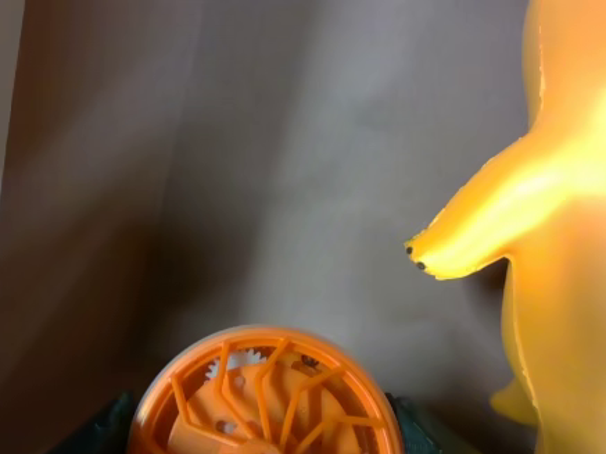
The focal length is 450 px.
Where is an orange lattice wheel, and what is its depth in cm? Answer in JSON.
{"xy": [266, 424], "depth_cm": 7.8}
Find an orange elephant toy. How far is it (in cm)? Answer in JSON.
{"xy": [590, 203], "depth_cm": 9.3}
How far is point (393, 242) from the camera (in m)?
0.156
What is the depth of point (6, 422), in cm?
11.5
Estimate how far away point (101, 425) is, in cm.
7.4
